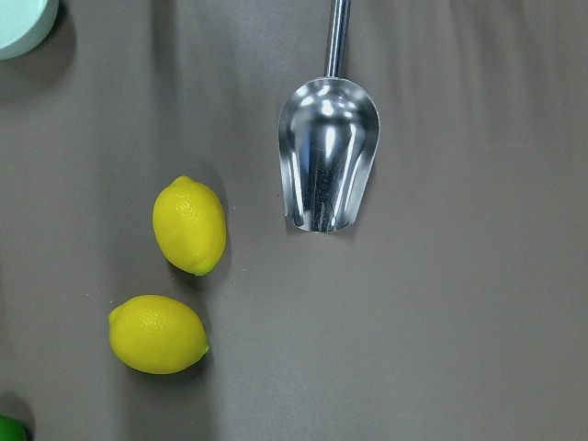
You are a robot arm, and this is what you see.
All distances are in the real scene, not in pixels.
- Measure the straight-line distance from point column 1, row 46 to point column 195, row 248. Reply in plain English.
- It's about 252 millimeters.
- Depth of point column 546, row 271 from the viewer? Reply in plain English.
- About 441 millimeters.
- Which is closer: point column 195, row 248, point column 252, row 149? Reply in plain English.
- Point column 195, row 248 is the nearer one.
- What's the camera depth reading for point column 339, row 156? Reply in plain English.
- That's 407 millimeters.
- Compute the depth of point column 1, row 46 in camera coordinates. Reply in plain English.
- Roughly 378 millimeters.
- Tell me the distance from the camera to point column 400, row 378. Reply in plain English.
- The camera is 430 millimeters from point column 400, row 378.
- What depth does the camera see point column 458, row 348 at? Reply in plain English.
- It's roughly 434 millimeters from the lens.
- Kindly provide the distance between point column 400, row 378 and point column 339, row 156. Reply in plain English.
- I'd say 232 millimeters.
